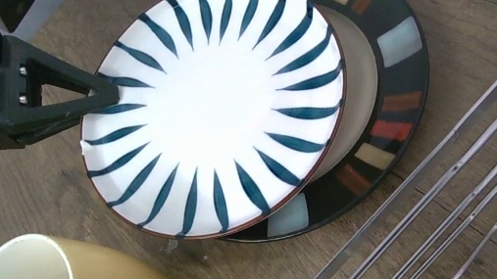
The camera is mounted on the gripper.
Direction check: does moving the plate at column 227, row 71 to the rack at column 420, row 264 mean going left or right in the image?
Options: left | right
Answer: right
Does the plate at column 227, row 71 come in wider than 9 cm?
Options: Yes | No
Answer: Yes
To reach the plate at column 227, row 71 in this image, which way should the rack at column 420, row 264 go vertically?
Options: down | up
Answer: up
